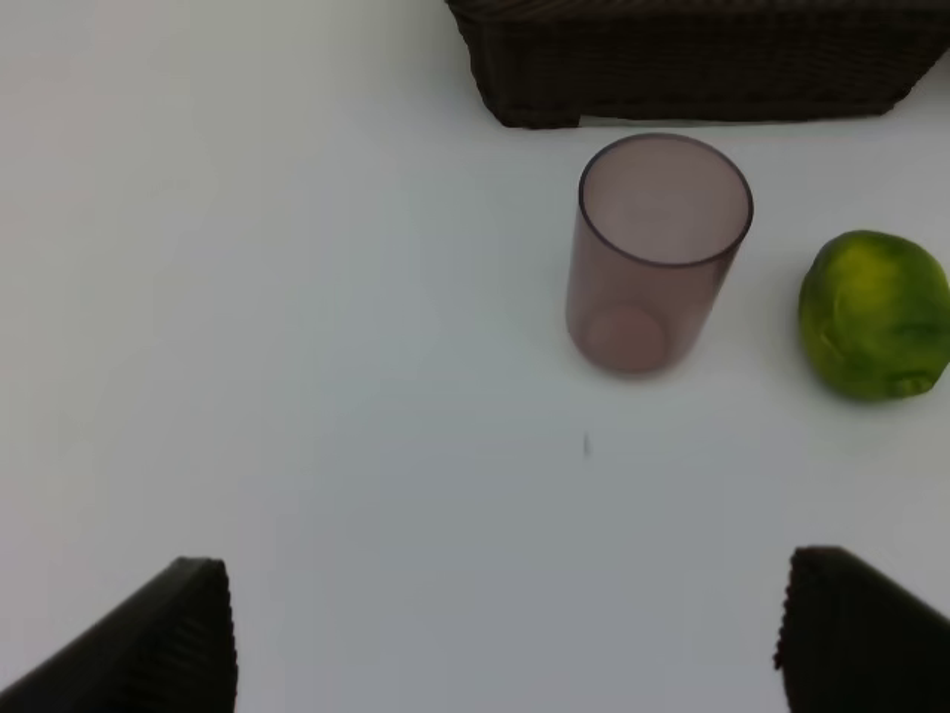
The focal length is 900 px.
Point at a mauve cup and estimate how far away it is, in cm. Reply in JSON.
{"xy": [664, 216], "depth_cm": 37.7}
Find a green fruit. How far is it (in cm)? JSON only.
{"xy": [876, 293], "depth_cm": 38.7}
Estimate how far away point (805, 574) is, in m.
0.114
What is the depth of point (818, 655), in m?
0.111
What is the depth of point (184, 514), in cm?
38.5
